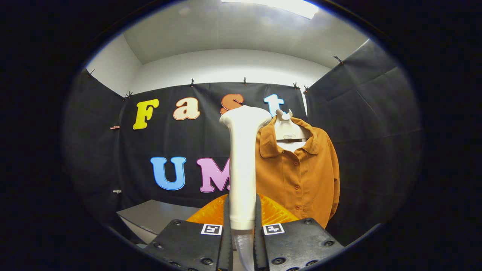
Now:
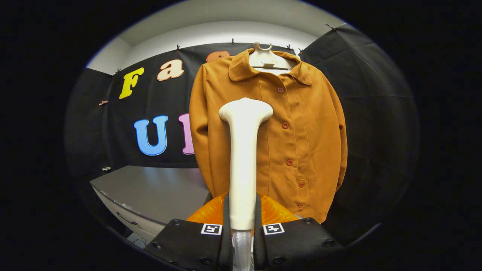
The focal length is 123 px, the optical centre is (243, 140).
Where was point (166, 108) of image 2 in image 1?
[184, 150]
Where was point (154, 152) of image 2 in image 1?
[172, 187]
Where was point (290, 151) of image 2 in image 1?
[298, 201]
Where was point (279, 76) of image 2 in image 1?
[296, 151]
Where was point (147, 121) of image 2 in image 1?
[164, 159]
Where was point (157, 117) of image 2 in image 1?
[175, 158]
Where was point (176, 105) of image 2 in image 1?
[195, 149]
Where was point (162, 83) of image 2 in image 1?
[178, 122]
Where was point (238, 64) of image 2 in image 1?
[267, 141]
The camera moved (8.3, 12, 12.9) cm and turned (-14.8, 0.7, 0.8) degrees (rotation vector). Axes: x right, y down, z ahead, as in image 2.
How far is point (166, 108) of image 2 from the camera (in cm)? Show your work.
Same point in image 1: (184, 150)
Lens distortion: too large to triangulate
Estimated depth ~ 71.2 cm
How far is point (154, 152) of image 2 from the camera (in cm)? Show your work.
Same point in image 1: (172, 187)
Lens distortion: too large to triangulate
Estimated depth ~ 71.5 cm
